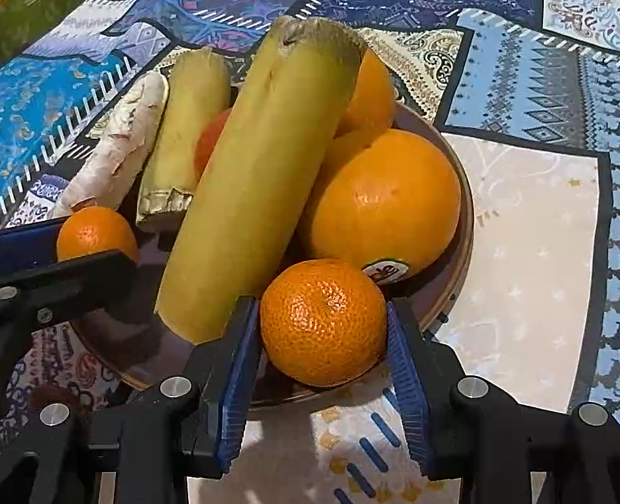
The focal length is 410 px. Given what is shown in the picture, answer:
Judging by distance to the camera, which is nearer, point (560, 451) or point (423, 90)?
point (560, 451)

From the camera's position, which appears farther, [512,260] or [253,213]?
[512,260]

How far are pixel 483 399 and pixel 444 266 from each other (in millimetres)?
78

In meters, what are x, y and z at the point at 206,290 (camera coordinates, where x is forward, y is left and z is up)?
(0.123, 0.031, -0.012)

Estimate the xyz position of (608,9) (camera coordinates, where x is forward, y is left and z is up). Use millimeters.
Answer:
(230, -253, 196)

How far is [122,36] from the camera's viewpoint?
1.054 ft

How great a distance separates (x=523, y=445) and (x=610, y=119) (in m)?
0.210

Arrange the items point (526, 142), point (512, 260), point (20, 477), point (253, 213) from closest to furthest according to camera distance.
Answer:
point (20, 477), point (253, 213), point (512, 260), point (526, 142)

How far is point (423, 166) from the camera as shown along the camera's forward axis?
13.1 cm

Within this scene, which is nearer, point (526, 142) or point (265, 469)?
point (265, 469)

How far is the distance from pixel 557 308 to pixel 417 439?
0.324ft

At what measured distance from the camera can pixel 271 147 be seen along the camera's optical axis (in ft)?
0.368

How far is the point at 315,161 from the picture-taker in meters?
0.121

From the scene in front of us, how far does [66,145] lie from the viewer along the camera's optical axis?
0.257 metres

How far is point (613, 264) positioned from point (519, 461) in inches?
5.04

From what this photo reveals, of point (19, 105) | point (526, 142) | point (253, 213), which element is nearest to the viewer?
point (253, 213)

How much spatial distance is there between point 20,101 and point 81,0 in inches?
53.53

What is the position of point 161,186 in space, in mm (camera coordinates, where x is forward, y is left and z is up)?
(163, 62, 26)

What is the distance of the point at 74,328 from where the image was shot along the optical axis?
14.4 cm

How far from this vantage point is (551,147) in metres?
0.181

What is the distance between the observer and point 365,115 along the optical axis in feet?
0.526

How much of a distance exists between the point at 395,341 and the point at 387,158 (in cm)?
6.3

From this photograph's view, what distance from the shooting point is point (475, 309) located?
148 millimetres
